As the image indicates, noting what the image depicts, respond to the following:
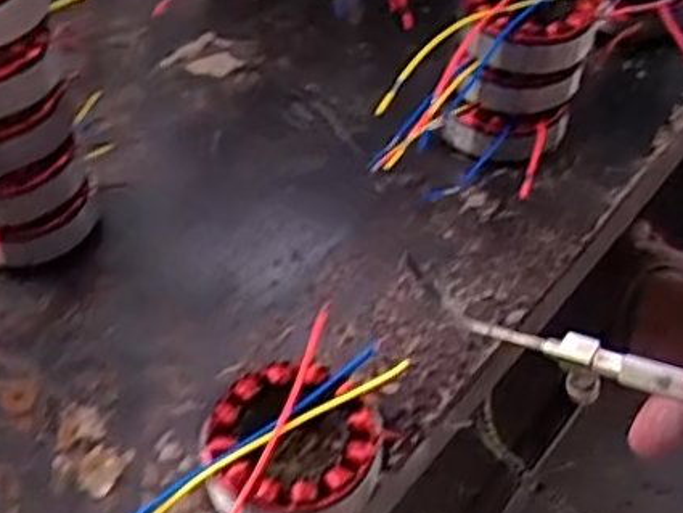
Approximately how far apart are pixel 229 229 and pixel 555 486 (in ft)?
1.166

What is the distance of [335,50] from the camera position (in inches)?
28.50

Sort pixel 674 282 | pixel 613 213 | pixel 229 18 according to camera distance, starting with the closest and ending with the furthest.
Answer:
pixel 613 213, pixel 229 18, pixel 674 282

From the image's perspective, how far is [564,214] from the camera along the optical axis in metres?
0.600

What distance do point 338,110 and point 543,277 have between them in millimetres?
206

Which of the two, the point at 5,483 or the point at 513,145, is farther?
the point at 513,145

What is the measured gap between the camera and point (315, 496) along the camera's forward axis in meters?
0.423

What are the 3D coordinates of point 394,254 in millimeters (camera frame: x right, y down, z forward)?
(34, -1, 577)

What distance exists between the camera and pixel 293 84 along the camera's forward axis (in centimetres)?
69.8

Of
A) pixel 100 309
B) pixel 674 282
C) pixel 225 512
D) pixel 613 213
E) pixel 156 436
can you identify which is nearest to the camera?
pixel 225 512

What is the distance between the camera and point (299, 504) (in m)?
0.421

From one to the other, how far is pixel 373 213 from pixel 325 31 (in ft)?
0.695

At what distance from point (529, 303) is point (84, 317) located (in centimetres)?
26.6

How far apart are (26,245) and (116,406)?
122 mm

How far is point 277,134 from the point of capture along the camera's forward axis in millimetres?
661

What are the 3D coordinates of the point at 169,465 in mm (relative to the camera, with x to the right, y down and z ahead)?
(-90, 109, 477)

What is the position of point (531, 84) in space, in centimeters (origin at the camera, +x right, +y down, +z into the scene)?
(12.0, -10.9, 57.7)

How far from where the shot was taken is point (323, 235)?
58.9 centimetres

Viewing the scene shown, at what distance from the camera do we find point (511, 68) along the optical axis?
1.859ft

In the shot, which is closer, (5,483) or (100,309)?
(5,483)

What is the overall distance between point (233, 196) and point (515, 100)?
0.197 meters

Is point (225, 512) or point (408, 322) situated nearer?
point (225, 512)

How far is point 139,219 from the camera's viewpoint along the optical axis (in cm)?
59.4
